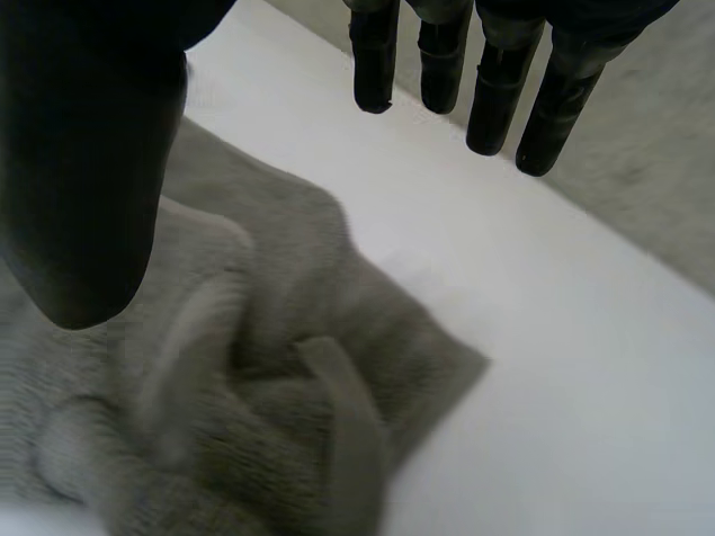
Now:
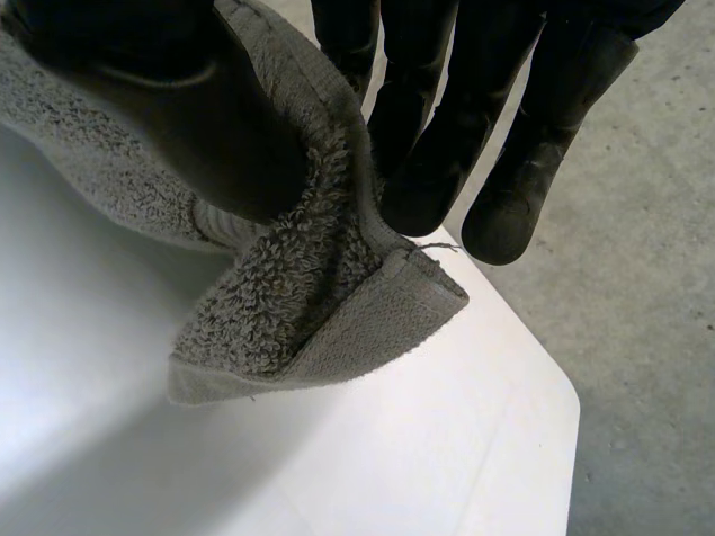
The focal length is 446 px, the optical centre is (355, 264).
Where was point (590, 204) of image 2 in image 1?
out of view
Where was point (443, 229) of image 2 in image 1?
[649, 258]
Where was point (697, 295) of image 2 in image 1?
out of view
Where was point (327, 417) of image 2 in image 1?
out of view
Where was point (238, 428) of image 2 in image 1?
out of view
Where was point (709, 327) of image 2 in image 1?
out of view
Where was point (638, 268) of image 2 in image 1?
out of view
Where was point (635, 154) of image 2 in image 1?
out of view
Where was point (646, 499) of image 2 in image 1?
out of view
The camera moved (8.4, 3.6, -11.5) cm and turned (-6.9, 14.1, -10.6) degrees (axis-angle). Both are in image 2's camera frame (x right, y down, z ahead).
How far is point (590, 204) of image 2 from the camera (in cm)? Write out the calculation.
In image 1: out of view, so can't triangulate
Depth ≈ 64.8 cm
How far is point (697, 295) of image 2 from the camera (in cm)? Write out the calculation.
In image 1: out of view, so can't triangulate
Depth ≈ 61.5 cm
